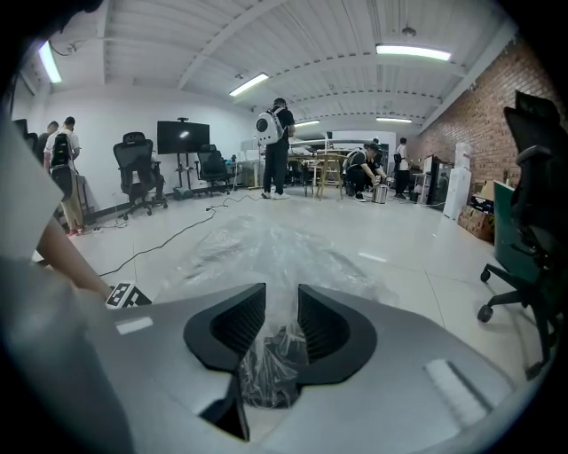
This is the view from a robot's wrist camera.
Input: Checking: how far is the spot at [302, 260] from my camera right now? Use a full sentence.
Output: In camera coordinates, the spot at [302, 260] has a depth of 62.3 centimetres.
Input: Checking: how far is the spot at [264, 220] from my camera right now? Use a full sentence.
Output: In camera coordinates, the spot at [264, 220] has a depth of 115.5 centimetres.
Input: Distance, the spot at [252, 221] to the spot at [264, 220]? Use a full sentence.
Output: The Euclidean distance from the spot at [252, 221] to the spot at [264, 220] measures 11.2 centimetres.
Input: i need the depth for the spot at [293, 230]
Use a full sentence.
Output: The distance from the camera to the spot at [293, 230] is 93.8 centimetres.
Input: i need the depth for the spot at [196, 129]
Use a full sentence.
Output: The camera's distance to the spot at [196, 129] comes out to 236.9 centimetres.
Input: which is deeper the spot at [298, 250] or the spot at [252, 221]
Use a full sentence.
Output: Out of the spot at [298, 250] and the spot at [252, 221], the one further from the camera is the spot at [252, 221].
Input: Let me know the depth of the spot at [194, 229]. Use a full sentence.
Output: The spot at [194, 229] is at a depth of 96.3 centimetres.
